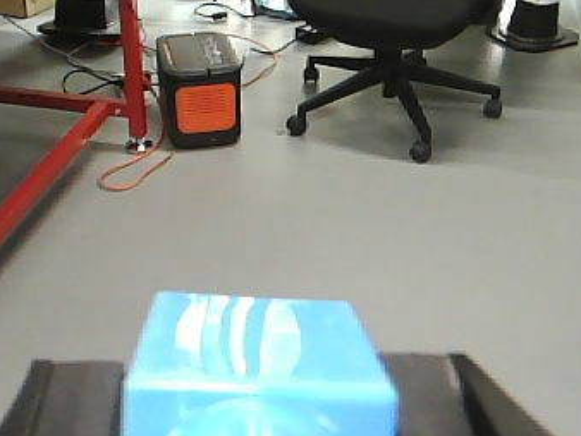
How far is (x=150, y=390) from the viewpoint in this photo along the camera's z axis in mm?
90

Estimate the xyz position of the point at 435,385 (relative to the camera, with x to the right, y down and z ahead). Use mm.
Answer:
(17, 20, 104)

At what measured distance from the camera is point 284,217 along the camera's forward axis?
2.130m

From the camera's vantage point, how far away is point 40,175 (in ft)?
6.626

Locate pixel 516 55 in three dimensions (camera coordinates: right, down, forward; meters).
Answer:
(0.780, -0.566, 2.991)

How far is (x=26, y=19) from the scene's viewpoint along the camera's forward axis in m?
3.280

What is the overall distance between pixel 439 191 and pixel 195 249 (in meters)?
0.670

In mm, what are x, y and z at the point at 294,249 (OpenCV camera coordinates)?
(8, 74, 2012)

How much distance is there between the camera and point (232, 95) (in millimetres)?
2355

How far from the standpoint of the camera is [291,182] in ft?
7.459

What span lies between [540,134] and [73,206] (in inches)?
52.86

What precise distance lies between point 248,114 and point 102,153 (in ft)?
1.570

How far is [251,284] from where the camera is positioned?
1.901 metres

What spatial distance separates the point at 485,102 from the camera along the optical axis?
268.4 cm

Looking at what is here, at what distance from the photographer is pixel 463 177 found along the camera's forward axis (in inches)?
90.59

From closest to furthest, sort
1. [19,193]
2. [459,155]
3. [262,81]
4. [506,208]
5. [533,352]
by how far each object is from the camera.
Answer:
1. [533,352]
2. [19,193]
3. [506,208]
4. [459,155]
5. [262,81]

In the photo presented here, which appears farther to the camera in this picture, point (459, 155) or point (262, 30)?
point (262, 30)

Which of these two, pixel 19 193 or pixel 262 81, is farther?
pixel 262 81

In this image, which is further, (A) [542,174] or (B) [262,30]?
(B) [262,30]

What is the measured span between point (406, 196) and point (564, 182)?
42.2 centimetres

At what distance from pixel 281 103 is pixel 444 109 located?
50.6 centimetres

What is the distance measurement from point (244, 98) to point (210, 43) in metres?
0.293

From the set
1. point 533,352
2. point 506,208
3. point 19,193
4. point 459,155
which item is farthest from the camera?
point 459,155
